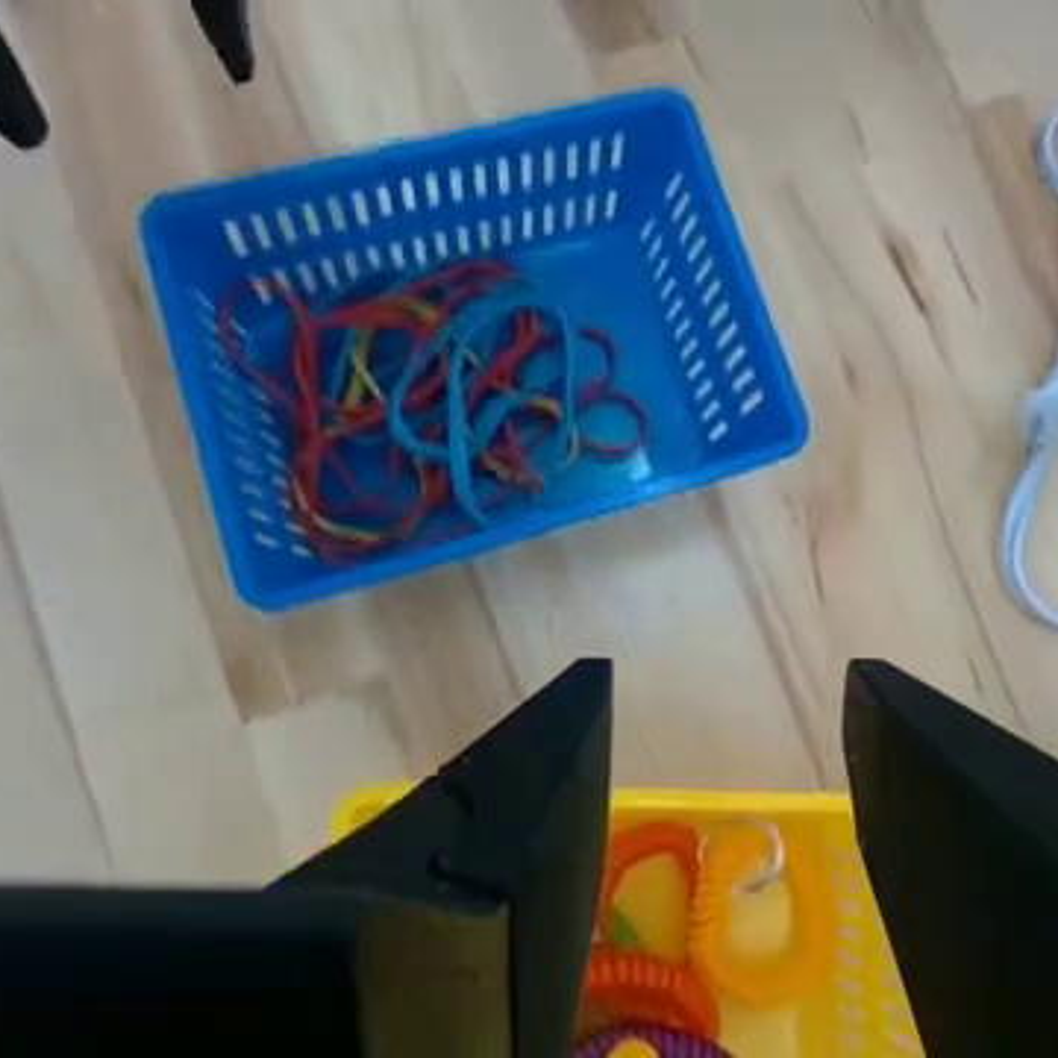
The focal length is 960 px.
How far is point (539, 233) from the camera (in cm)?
30.6
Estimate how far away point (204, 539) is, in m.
0.29
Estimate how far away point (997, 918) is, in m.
0.07
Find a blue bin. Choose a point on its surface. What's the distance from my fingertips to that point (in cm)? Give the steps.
Where the fingertips would meet: pixel (732, 697), depth ≈ 10.9 cm
Blue bin: pixel (574, 189), depth ≈ 29.4 cm
Ahead = object depth − fingertip depth = 29.4 − 10.9 = 18.5 cm
Right of the fingertips ≈ -3.1 cm
Down from the fingertips ≈ -12.5 cm
Distance = √(ahead² + right² + down²) = √(18.5² + (-3.1)² + (-12.5)²) = 22.5 cm
